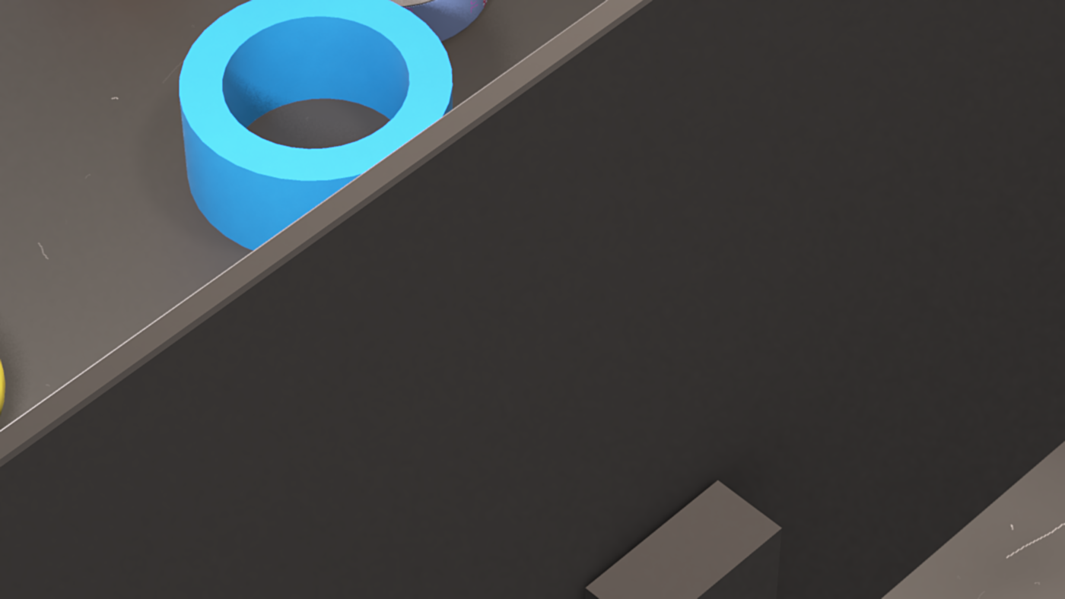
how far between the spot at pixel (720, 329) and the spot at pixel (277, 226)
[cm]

Roughly 50 cm

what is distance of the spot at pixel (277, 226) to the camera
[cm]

Roughly 152 cm

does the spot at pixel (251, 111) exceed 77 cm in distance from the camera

Yes

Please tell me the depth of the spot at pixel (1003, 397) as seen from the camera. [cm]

Roughly 123 cm

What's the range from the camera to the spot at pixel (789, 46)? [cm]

Roughly 99 cm

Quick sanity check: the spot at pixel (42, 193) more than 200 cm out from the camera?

No

